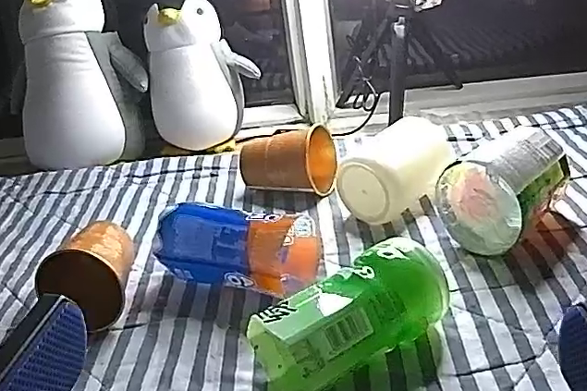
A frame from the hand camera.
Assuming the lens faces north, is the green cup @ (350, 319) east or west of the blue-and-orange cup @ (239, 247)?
east
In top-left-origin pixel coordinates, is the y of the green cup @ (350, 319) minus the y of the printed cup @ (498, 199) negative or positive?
positive
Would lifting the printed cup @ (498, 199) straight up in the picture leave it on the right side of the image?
yes
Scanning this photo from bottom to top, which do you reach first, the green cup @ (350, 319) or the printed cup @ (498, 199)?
the green cup
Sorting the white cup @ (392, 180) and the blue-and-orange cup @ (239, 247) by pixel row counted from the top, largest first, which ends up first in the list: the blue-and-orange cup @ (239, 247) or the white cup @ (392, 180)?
the blue-and-orange cup
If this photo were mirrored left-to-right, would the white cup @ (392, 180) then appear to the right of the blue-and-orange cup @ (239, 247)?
no
